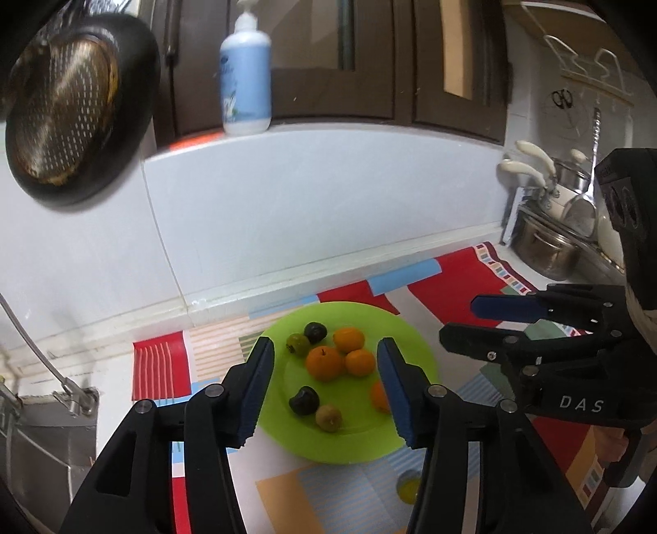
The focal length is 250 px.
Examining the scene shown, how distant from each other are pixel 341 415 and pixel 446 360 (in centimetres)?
16.1

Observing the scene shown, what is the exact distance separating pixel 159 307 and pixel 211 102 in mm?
282

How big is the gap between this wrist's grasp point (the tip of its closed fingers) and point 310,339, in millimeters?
180

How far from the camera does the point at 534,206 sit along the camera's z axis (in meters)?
0.439

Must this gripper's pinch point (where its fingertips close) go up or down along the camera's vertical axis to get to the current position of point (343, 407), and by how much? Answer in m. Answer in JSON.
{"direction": "down", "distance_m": 0.102}

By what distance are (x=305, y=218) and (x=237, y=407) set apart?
27.7 centimetres

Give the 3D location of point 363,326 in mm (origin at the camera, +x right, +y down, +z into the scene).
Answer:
(51, 63, 329)

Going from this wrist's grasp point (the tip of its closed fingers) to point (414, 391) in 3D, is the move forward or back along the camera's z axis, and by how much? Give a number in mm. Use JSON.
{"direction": "back", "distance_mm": 50}

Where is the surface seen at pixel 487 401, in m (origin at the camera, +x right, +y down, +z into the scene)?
(0.196, 0.148, 0.233)

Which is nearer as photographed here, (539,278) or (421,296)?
(421,296)

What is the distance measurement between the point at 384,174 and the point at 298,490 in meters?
0.394

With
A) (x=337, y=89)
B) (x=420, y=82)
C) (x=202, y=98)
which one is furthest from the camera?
(x=420, y=82)

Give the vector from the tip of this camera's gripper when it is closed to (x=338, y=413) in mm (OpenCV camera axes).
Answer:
(13, 95, 88)

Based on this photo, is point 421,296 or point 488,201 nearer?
point 421,296

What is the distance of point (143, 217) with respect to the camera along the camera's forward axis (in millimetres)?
228

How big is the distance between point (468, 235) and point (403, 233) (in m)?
0.189

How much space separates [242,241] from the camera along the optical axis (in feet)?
0.993

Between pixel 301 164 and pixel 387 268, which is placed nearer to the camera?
pixel 301 164

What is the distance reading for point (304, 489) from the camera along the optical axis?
0.173 meters

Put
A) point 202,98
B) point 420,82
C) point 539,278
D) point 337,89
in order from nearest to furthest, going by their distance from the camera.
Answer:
point 202,98
point 337,89
point 420,82
point 539,278

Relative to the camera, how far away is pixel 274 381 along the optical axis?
0.261 meters

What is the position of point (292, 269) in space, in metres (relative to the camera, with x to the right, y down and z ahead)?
(-0.047, -0.013, 0.358)

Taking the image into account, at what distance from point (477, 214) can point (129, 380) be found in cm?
70.6

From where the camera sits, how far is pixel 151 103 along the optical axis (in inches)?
6.26

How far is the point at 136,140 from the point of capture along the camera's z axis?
0.558 feet

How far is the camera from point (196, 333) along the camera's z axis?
12.12 inches

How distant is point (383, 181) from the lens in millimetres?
336
